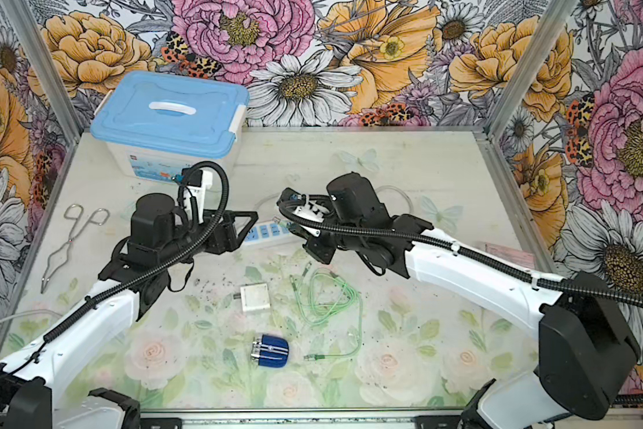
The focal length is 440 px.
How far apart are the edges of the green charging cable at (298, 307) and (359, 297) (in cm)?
13.0
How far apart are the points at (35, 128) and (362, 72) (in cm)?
83.0
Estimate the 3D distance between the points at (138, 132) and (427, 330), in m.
0.743
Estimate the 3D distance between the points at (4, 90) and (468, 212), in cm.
109.5
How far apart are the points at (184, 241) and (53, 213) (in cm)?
52.8
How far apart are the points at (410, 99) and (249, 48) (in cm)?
46.6
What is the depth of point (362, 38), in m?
1.063
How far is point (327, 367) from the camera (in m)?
0.835
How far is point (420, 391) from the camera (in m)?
0.815
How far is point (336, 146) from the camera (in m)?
1.221
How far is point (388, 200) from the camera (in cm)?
108.6
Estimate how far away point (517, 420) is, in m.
0.596
